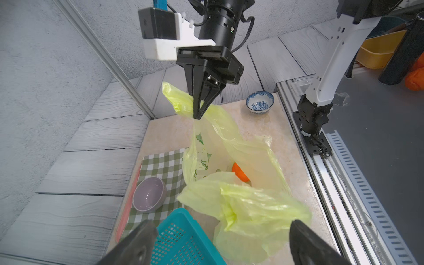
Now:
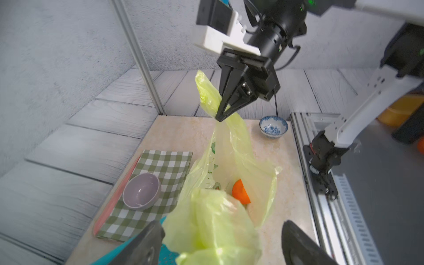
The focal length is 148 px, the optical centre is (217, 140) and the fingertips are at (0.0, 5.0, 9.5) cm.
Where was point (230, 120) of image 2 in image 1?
[208, 114]
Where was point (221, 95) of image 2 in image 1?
[192, 95]
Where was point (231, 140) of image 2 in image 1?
[215, 130]
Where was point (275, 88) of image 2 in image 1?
[239, 71]
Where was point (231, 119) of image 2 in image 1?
[208, 113]
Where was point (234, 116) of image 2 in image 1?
[211, 109]
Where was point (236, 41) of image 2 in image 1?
[188, 41]
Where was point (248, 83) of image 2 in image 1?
[213, 75]
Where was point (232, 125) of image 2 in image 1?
[212, 117]
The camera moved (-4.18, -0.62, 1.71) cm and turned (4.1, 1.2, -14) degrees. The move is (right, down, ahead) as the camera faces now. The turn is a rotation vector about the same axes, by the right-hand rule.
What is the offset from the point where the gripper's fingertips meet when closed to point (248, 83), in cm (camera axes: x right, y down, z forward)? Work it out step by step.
Same point in image 1: (213, 75)
Lens distortion: small, but non-square pixels can throw off triangulation
Depth ≈ 23.1 cm
Right of the camera ≈ 5.0 cm
Down from the camera ≈ -8.3 cm
From the fingertips = (right, down, depth) - fingertips = (5.0, -8.3, 23.1) - (0.0, 5.0, 9.5) = (5.0, -13.3, 13.6) cm
Between the fingers? no
